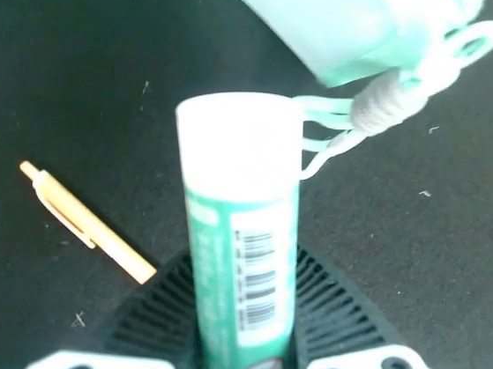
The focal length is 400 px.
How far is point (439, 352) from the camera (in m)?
0.30
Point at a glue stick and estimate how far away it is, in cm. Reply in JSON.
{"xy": [239, 187], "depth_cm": 7.4}
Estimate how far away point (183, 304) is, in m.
0.10
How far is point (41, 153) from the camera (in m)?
0.24
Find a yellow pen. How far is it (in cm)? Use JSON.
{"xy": [85, 225], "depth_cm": 24.0}
